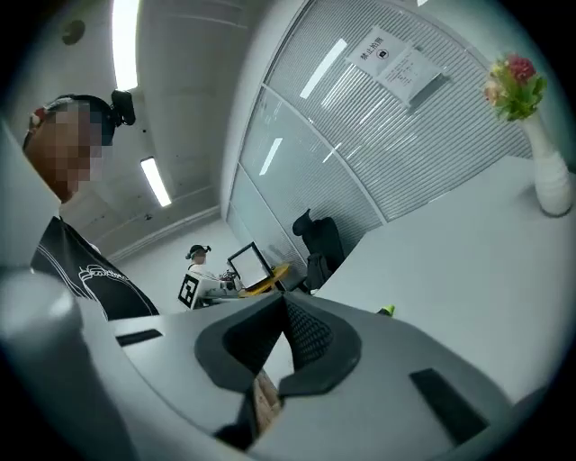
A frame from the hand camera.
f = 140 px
Q: The spot at x=334, y=125 is how far from the camera?
A: 811 mm
Q: Estimate how far the spot at x=319, y=275 lies from the spot at x=251, y=160 in the physical scene.
A: 1639 mm
Q: which is deeper the spot at x=258, y=232 or the spot at x=281, y=126
A: the spot at x=258, y=232
Q: So how far away from us is the spot at x=340, y=141 in this picture?
A: 839 mm
Q: So is the spot at x=251, y=160 further from the camera than 4100 mm, would you say? Write 1 for yes and 0 for no.
A: 0
